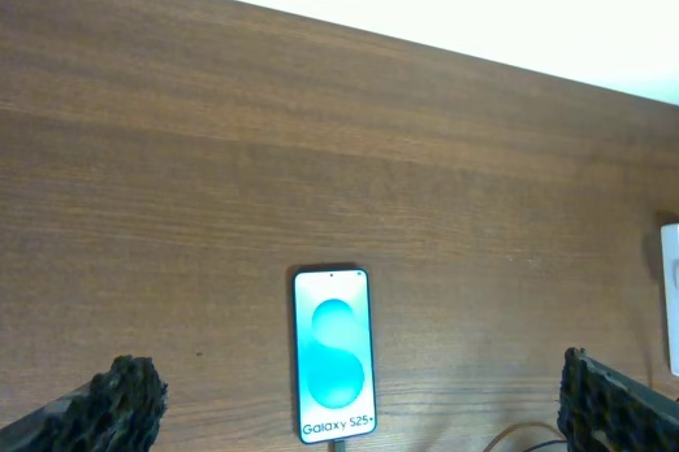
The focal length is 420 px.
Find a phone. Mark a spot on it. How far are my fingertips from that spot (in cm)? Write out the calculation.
Where the fingertips would meet: at (359, 380), depth ~ 9.5 cm
Phone: at (332, 307), depth ~ 40.9 cm
Forward = object depth - fingertip depth = 40.9 - 9.5 = 31.4 cm
Right of the fingertips ~ -2.9 cm
Down from the fingertips ~ 4.0 cm
Straight-line distance = sqrt(forward**2 + right**2 + down**2) = sqrt(31.4**2 + (-2.9)**2 + 4.0**2) = 31.8 cm
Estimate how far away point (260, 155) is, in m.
0.416
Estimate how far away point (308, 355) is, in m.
0.396
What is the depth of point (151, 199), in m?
0.377
